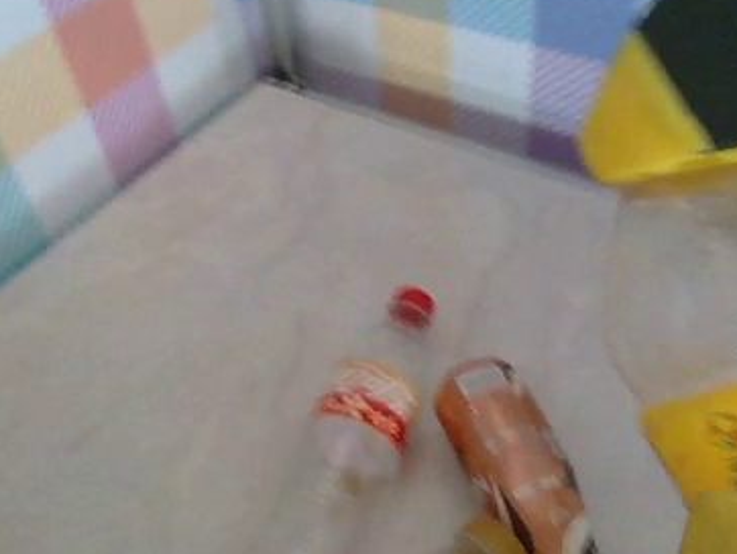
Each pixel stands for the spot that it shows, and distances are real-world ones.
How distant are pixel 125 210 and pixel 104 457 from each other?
26.4cm

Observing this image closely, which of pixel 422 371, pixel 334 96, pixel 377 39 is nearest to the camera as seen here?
pixel 422 371

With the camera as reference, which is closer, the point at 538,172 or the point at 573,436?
the point at 573,436

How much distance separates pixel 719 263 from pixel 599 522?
0.33 m

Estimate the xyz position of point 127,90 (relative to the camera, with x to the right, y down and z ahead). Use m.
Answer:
(-0.231, -0.178, 0.743)

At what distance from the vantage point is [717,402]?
190 millimetres

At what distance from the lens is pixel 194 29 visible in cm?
78.6

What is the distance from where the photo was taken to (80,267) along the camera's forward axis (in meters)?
0.68

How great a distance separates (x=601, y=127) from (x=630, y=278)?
4.0 centimetres

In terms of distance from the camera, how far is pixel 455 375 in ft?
1.62

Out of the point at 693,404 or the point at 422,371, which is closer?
the point at 693,404

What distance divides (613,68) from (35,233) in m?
0.63

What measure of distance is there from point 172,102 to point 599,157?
65.4cm

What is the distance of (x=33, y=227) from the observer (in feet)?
2.33

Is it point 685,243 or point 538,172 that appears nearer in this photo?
point 685,243

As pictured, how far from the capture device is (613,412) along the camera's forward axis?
0.54 meters

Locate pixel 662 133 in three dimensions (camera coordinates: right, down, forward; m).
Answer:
(0.070, -0.034, 0.194)

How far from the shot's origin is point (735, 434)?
187 millimetres

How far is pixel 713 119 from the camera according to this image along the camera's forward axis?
18.6 centimetres

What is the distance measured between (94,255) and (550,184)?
0.40 metres

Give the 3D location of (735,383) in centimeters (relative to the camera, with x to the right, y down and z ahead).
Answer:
(8.3, 2.4, 18.8)

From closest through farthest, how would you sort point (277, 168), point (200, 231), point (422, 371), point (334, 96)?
point (422, 371) → point (200, 231) → point (277, 168) → point (334, 96)

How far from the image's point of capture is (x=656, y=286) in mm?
206
